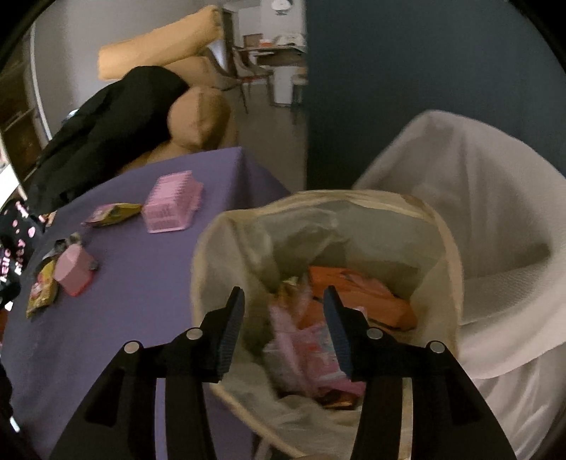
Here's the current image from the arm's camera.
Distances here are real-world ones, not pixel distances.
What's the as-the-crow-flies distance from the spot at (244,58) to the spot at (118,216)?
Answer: Close to 308.4 centimetres.
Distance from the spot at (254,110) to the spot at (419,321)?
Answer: I get 283.6 centimetres.
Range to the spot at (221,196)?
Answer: Depth: 26.3 centimetres.
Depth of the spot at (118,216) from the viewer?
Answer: 23.8 centimetres.
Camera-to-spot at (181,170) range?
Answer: 33.0 centimetres from the camera.
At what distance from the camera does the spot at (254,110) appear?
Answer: Maybe 240.1 centimetres.
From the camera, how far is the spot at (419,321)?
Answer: 17.2 centimetres.
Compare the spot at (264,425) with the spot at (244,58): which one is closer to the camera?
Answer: Should be the spot at (264,425).
